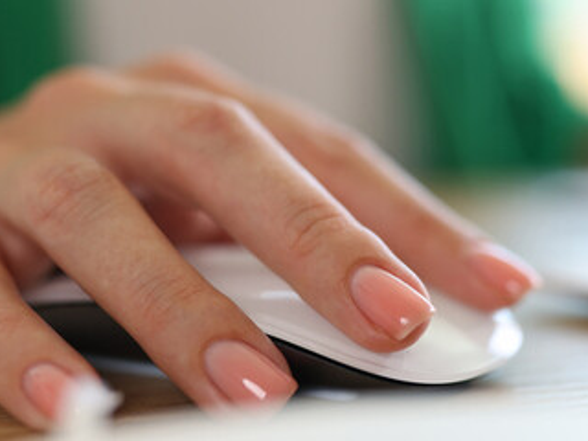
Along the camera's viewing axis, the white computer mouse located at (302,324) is 29 cm out.
